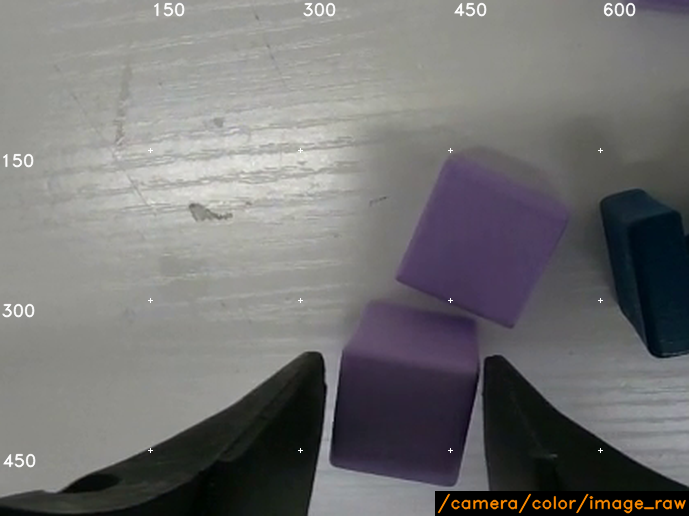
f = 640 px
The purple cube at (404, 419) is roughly 2.9 cm across.
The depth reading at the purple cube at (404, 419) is 13.6 cm.
